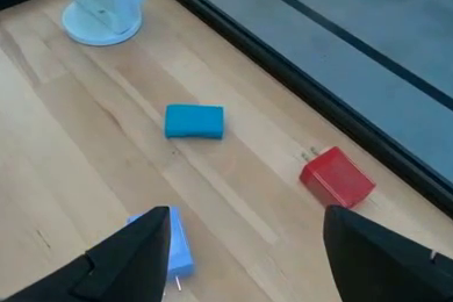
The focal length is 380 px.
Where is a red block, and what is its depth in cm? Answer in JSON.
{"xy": [332, 178], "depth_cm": 36.2}
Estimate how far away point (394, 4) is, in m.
2.089
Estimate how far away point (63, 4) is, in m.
0.533
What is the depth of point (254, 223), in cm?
35.8
